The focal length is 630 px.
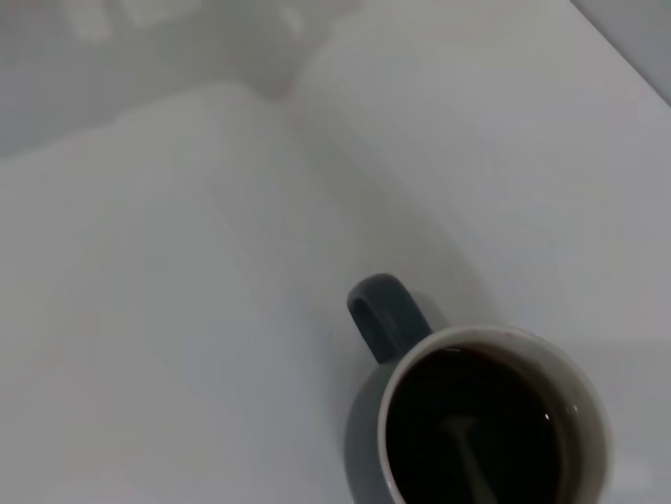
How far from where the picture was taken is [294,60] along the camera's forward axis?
35.9 cm

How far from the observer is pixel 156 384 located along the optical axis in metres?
0.29

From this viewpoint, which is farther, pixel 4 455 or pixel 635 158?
pixel 635 158

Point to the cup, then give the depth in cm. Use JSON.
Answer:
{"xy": [363, 445], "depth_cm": 28.2}

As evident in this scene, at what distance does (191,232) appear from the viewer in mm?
317

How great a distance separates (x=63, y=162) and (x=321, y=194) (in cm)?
13.2

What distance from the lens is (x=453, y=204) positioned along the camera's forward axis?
33.5 cm

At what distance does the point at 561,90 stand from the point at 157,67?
22.7 centimetres

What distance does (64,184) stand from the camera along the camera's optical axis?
1.054ft

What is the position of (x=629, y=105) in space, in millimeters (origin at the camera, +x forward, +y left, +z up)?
(366, -164, 84)

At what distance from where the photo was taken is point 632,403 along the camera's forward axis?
30.6 centimetres

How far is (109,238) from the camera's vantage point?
313 millimetres

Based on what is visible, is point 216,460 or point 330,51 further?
point 330,51

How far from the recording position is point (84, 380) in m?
0.29

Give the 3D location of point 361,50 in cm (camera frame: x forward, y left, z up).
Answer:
(36.5, -1.1, 11.6)

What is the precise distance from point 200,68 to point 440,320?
18.9 cm

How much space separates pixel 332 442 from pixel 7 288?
168mm
